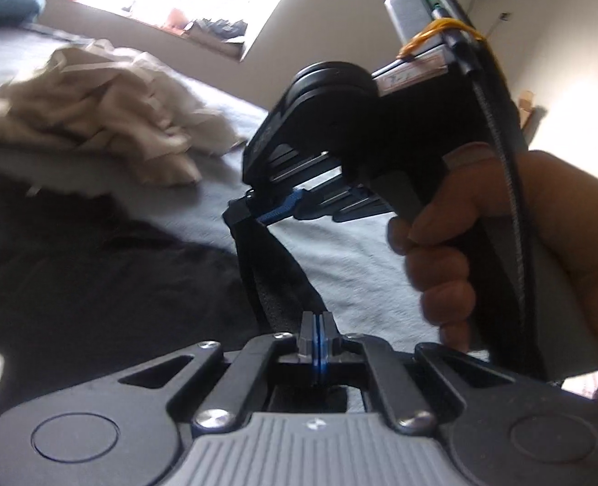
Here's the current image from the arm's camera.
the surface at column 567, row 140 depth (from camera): 1234mm
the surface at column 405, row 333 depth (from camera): 361mm
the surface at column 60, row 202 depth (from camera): 244mm
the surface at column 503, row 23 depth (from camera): 1612mm
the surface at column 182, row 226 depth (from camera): 328mm
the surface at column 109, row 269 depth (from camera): 220mm
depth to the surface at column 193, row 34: 1649mm
